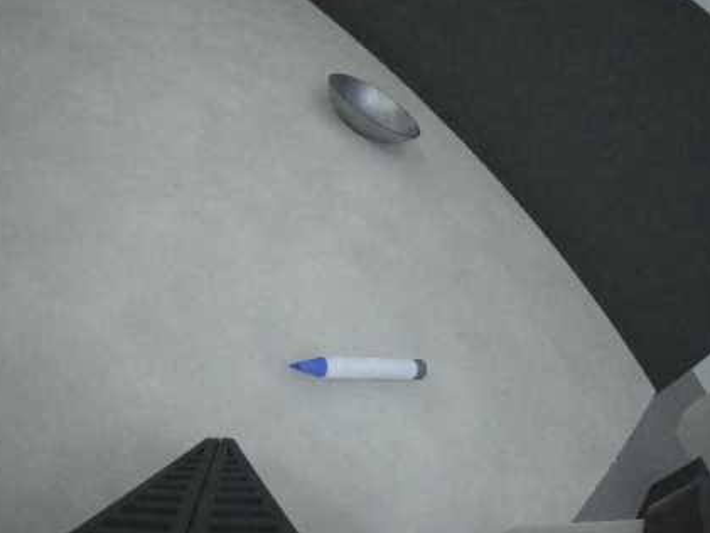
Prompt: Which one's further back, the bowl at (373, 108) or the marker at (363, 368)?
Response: The bowl.

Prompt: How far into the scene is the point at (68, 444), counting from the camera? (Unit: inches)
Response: 6.2 inches.

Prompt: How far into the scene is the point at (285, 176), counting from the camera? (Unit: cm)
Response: 37.6 centimeters.

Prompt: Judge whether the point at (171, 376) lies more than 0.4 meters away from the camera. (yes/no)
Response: No.

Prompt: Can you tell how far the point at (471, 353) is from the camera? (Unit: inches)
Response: 14.0 inches.

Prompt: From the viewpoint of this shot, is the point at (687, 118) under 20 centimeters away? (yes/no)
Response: No.

